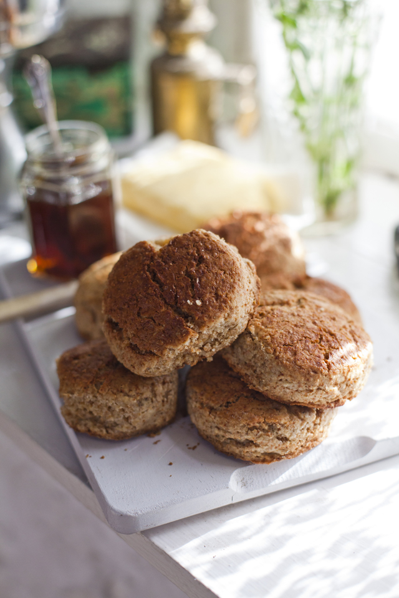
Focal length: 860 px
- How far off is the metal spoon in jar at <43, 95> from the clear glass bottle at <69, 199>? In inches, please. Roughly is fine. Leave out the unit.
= 2
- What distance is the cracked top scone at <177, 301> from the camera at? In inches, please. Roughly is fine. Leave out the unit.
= 14
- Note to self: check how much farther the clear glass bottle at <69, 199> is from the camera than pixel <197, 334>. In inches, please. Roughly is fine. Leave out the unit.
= 5
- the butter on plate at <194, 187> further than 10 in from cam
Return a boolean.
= true
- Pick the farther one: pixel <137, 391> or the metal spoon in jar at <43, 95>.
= metal spoon in jar at <43, 95>
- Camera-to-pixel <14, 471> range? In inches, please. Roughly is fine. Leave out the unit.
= 23
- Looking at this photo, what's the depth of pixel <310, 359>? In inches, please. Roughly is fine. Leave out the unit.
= 14
